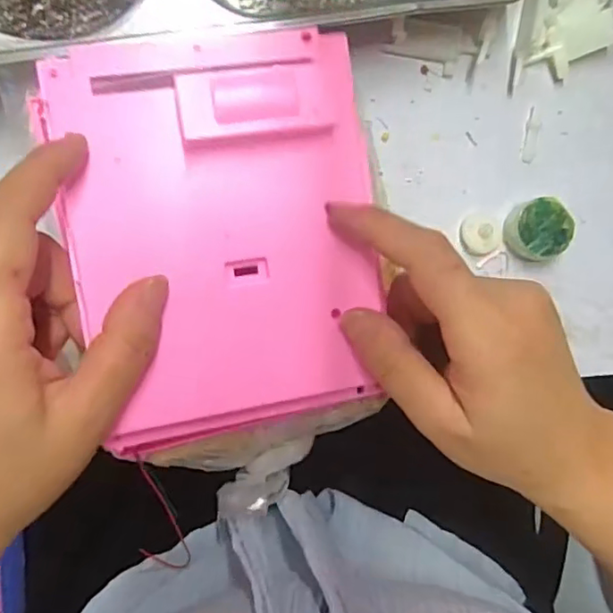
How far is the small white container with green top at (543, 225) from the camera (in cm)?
32.2
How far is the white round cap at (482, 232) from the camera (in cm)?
32.4
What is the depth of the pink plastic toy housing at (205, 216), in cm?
23.4
